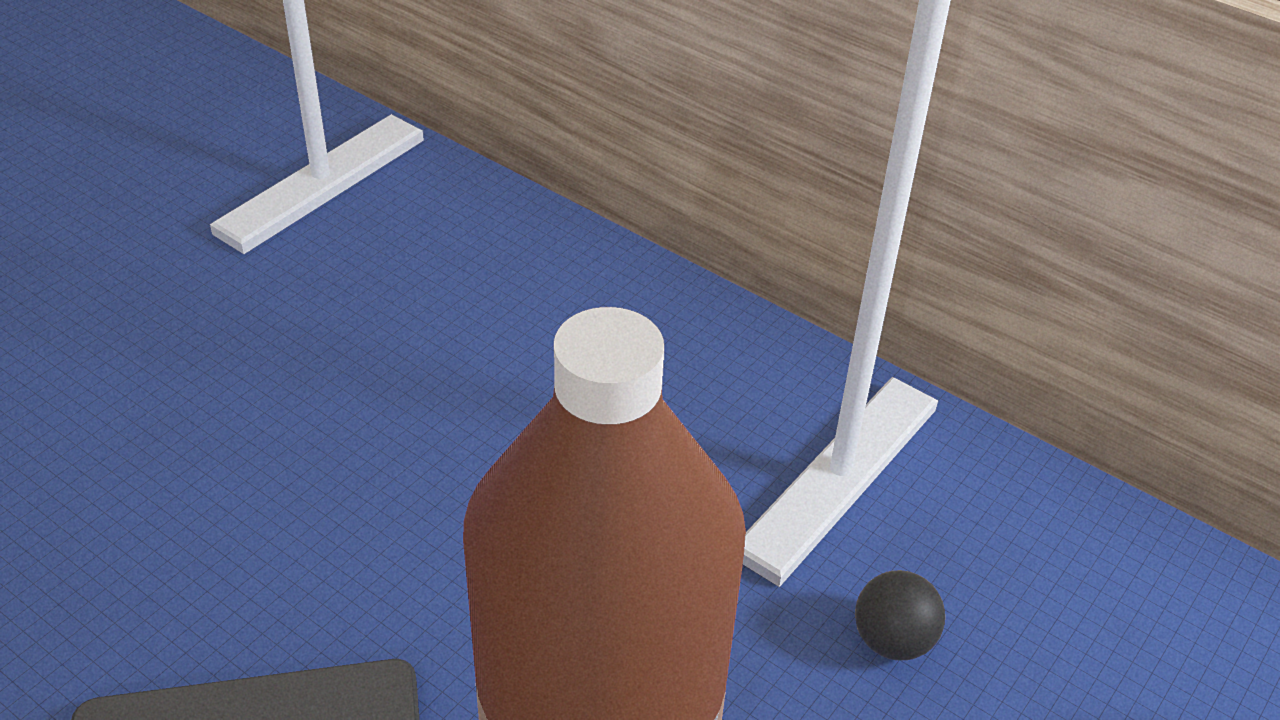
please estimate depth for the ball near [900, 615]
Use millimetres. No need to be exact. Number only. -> 651
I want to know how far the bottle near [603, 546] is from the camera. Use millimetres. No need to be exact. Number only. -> 395
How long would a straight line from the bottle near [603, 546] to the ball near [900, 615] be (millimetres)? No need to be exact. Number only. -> 295
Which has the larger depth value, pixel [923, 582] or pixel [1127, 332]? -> pixel [1127, 332]
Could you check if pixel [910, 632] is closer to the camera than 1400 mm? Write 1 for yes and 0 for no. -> 1
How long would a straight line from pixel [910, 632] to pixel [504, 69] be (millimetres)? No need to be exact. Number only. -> 565
